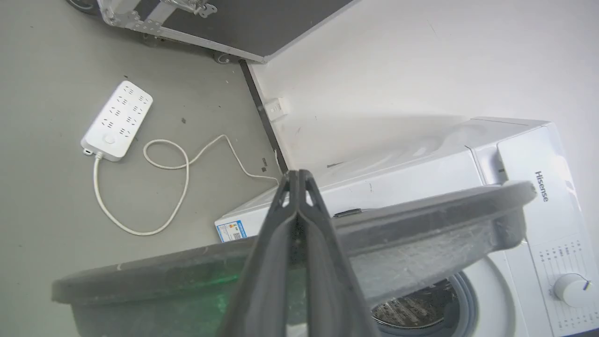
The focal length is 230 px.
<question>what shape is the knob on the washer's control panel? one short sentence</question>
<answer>The knob is round.</answer>
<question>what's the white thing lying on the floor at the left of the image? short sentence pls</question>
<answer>It's a white power strip with a cord.</answer>
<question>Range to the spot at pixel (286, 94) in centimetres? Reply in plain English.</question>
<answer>Looking through the camera, the spot at pixel (286, 94) is about 121.5 centimeters away.</answer>
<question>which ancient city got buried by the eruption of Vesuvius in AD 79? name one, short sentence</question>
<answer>Pompeii was buried by the eruption of Vesuvius in AD 79.</answer>
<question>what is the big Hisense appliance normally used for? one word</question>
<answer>Laundry</answer>
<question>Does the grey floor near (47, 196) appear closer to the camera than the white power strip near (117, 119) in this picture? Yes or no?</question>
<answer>yes</answer>
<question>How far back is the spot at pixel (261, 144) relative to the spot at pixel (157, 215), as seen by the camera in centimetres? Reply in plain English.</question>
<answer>Along the optical axis, the spot at pixel (261, 144) is offset behind the spot at pixel (157, 215) by 54.1 centimeters.</answer>
